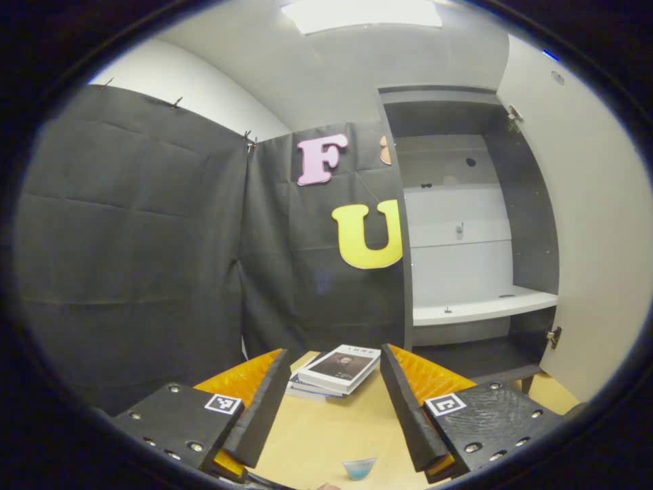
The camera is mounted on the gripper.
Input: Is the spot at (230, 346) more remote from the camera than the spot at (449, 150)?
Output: yes
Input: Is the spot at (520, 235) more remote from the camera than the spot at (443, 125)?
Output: no
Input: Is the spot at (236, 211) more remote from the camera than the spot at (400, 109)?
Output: yes
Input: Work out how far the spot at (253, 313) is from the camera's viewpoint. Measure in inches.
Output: 11.6
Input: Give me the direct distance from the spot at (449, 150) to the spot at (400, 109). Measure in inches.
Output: 2.9
